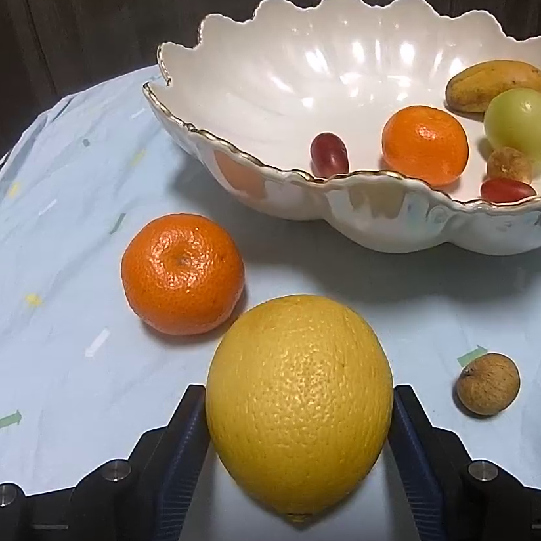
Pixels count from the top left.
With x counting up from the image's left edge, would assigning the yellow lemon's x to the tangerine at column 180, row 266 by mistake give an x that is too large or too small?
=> too large
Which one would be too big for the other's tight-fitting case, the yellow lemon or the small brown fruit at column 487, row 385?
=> the yellow lemon
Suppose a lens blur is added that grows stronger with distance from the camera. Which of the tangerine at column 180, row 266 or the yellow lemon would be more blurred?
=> the tangerine
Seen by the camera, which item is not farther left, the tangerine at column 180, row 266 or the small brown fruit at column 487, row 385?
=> the small brown fruit
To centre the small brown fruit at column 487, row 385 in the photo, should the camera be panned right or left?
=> right
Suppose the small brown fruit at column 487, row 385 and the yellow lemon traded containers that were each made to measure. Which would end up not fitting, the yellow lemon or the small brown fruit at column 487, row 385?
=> the yellow lemon
